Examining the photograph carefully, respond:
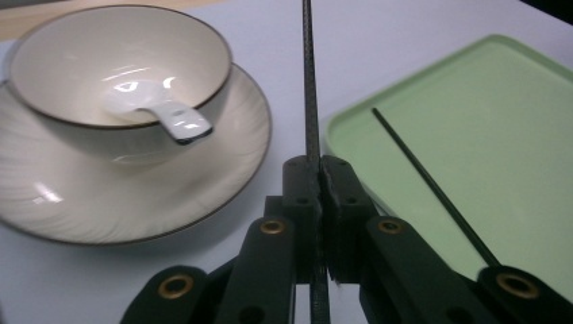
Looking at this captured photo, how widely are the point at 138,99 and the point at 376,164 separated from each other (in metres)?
0.184

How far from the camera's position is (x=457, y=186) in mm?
241

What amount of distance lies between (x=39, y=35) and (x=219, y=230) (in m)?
0.153

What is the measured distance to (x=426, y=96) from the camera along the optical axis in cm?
30.9

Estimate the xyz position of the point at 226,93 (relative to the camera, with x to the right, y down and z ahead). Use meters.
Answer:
(-0.035, -0.040, 0.171)

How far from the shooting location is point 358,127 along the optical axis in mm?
263

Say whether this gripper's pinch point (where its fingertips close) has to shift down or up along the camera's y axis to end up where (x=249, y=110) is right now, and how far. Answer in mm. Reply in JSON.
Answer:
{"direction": "up", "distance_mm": 48}

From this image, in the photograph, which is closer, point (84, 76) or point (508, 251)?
point (84, 76)

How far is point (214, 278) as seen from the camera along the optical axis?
0.062m

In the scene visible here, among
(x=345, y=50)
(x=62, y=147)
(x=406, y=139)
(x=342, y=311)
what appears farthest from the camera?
(x=345, y=50)

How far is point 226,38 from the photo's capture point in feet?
1.027

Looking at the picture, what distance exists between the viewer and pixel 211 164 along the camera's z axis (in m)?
0.207

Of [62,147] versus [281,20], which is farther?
[281,20]

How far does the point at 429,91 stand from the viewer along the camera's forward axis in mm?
315

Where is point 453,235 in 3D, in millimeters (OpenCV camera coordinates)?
(121, 53, 213)

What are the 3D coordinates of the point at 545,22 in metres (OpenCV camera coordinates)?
(0.441, -0.239, 0.498)

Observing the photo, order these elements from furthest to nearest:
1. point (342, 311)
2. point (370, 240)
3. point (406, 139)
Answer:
1. point (406, 139)
2. point (342, 311)
3. point (370, 240)

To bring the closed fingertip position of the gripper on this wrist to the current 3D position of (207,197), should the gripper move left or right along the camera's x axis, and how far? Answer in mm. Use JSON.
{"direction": "left", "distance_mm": 58}

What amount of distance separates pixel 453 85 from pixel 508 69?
0.373ft

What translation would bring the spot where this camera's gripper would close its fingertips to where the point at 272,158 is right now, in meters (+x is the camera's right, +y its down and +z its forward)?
(-0.021, -0.010, 0.116)

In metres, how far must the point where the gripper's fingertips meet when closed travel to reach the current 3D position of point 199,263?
0.101

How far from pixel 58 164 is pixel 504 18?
0.632 m

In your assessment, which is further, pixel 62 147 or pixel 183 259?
pixel 62 147

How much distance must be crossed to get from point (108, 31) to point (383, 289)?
0.218 m

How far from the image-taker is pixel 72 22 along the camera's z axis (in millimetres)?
179

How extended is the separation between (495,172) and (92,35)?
331 mm

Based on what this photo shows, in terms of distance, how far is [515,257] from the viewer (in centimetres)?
21.0
